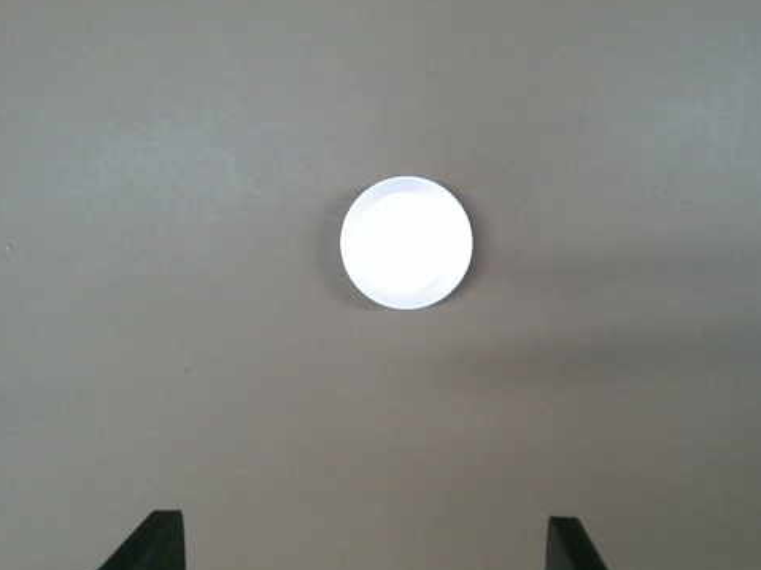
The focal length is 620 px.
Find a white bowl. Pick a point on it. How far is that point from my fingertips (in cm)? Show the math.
Where the fingertips would meet: at (366, 552), depth ≈ 16.4 cm
White bowl: at (405, 242), depth ≈ 58.6 cm
Forward = object depth − fingertip depth = 58.6 − 16.4 = 42.2 cm
Right of the fingertips ≈ 1.1 cm
Down from the fingertips ≈ -13.6 cm
Distance = √(forward² + right² + down²) = √(42.2² + 1.1² + (-13.6)²) = 44.4 cm
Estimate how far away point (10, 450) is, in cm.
62.9
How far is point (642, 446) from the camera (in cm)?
63.6
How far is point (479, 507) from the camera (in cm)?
64.6
